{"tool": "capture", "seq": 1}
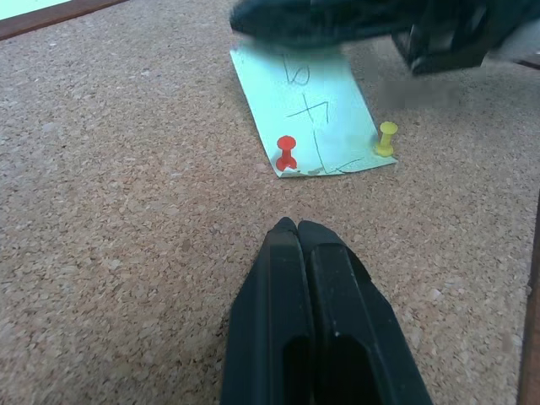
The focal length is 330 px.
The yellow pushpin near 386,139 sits 134 millimeters from the camera.
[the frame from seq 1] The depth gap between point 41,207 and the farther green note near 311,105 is 42 millimeters.
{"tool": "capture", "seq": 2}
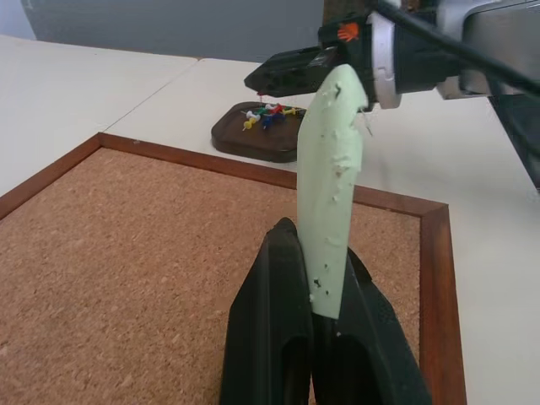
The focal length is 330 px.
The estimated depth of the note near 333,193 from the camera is 65 millimeters.
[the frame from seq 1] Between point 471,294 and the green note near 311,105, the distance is 97 millimeters.
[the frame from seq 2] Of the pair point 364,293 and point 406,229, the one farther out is point 406,229.
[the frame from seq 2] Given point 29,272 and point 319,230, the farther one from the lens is point 29,272.
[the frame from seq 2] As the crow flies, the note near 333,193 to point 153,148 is 250 millimeters.
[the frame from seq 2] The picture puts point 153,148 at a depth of 284 millimeters.
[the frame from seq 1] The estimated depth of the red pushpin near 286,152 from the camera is 123 millimeters.
